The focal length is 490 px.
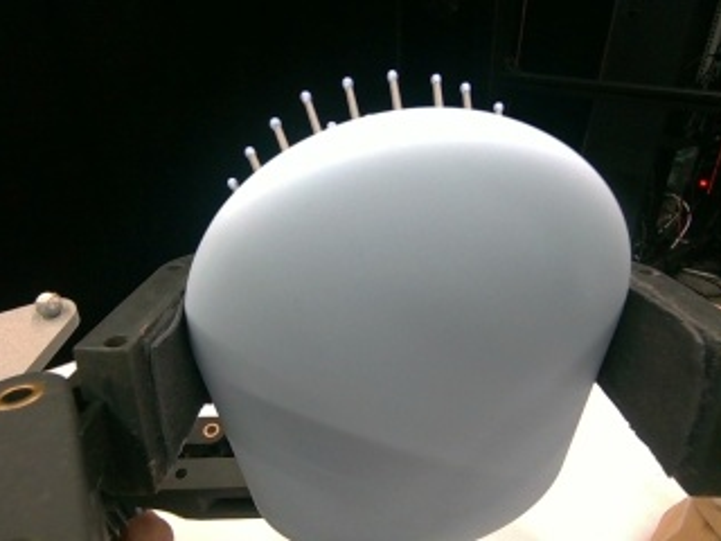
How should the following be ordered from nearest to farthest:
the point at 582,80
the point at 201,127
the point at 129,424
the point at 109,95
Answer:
the point at 129,424 → the point at 109,95 → the point at 201,127 → the point at 582,80

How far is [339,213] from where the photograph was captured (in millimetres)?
69

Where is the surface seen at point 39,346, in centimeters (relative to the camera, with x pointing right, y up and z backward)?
(-7.7, -1.8, -11.7)

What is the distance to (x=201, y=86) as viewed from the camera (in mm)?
1009

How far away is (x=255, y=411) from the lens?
0.081 metres

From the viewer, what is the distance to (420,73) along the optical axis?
1347 mm

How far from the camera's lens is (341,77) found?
121.0cm

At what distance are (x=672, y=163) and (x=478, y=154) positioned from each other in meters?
1.923

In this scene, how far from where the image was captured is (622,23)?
1.193 metres

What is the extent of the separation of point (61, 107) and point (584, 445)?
3.125 ft

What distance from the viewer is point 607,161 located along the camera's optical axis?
1.351m

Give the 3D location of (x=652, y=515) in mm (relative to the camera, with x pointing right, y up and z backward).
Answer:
(157, -132, -260)

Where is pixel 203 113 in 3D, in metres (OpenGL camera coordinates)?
(-0.331, 0.331, -1.035)

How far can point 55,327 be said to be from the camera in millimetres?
122

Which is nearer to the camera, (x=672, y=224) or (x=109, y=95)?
(x=109, y=95)

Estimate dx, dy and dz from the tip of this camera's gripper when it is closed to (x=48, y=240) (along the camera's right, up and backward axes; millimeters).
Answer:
(-600, 64, -813)

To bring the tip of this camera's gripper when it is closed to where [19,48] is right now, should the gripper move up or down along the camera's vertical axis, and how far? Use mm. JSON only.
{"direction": "up", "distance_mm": 364}

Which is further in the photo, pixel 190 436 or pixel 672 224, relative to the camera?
pixel 672 224

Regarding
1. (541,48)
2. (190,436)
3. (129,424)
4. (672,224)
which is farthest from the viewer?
(672,224)

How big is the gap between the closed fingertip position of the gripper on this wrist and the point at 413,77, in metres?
1.347

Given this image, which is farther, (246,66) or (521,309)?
(246,66)

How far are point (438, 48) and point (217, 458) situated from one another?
139.9 centimetres

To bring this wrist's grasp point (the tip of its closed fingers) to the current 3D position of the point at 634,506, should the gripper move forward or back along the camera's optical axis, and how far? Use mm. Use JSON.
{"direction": "forward", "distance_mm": 154}

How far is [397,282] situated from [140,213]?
106.5 centimetres

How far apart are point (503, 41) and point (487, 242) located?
4.695 feet

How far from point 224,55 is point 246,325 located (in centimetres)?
107.5

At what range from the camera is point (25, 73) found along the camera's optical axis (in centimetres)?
80.5
